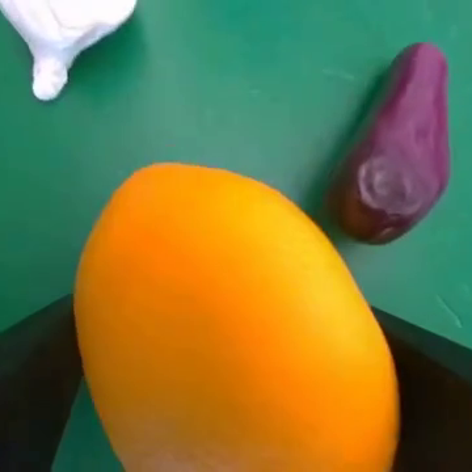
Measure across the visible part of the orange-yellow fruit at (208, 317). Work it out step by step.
True span ≈ 5.5 cm
Opposite edges: (76, 317), (373, 317)
Span in pixels = 373 − 76 = 297 px
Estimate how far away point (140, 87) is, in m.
0.119
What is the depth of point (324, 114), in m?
0.118
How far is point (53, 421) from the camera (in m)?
0.083
